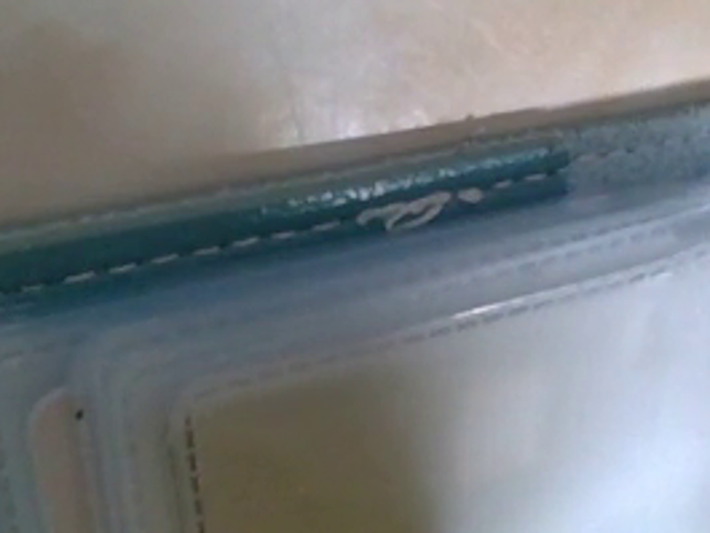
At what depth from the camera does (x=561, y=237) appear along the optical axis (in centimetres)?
8.4

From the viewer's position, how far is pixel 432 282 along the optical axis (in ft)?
0.261

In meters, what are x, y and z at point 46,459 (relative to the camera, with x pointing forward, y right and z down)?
(0.073, -0.021, 0.013)

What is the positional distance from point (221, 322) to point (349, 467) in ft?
0.055

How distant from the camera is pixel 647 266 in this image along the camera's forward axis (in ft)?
0.286

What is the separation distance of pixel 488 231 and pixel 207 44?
2.7 centimetres

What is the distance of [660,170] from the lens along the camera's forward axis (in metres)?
0.092

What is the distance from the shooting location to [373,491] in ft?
0.277

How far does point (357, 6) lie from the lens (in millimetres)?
75

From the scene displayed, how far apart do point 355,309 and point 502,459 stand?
2.2 centimetres

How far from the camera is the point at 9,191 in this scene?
71mm

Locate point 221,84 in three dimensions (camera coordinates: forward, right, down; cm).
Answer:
(7.4, -0.9, -1.3)

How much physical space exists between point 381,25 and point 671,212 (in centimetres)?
3.0

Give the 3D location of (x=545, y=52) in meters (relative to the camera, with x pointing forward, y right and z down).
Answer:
(0.083, 0.015, -0.017)

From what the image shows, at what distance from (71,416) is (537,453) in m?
0.040

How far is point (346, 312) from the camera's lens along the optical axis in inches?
3.04

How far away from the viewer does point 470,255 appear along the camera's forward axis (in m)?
0.081
